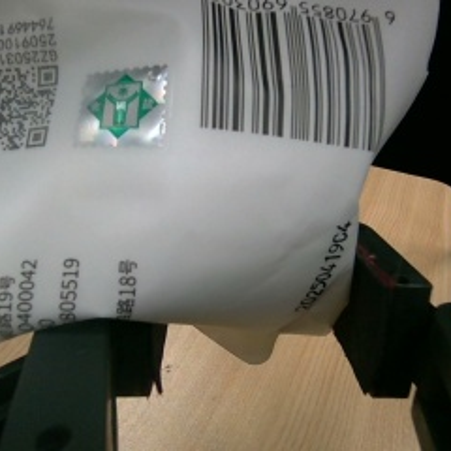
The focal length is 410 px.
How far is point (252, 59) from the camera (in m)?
0.06
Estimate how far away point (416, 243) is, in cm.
28.0
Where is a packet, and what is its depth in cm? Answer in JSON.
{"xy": [100, 164], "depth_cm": 6.2}
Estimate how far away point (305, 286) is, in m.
0.07
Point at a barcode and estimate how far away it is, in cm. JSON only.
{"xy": [294, 62], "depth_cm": 6.4}
